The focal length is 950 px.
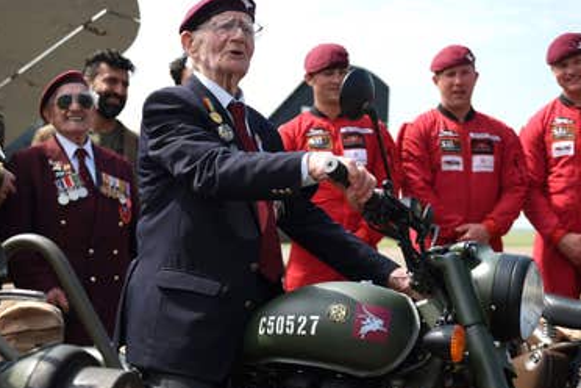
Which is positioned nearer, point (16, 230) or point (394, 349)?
point (394, 349)

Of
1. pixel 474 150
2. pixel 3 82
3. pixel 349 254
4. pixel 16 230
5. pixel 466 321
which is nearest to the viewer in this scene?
pixel 466 321

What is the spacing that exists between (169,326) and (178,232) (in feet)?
0.86

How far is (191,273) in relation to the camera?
2610 millimetres

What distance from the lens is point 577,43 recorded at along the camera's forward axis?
18.4ft

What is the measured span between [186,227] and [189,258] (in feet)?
0.29

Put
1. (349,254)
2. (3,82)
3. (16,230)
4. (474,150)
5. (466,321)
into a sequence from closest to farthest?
(466,321)
(349,254)
(16,230)
(474,150)
(3,82)

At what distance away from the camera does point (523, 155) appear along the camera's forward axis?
5.68 m

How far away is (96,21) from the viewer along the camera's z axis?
29.5 ft

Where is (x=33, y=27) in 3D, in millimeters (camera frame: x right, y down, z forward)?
(-2454, -1590, 8975)

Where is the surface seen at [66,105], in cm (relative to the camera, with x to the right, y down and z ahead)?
(-102, -40, 427)

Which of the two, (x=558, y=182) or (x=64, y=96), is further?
(x=558, y=182)

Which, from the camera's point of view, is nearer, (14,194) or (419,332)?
(419,332)

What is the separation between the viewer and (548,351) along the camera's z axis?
3.87 meters

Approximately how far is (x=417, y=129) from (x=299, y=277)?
1.18 m

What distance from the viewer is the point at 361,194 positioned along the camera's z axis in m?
2.27

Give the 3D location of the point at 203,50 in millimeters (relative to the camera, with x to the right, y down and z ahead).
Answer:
(-261, -429, 2843)

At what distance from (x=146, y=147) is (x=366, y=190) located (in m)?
0.75

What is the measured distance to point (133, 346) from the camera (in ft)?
8.65

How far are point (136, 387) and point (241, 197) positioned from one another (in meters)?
0.70

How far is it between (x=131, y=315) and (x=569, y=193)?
357cm

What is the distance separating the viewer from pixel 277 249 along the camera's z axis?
2791mm

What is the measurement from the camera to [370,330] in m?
2.38
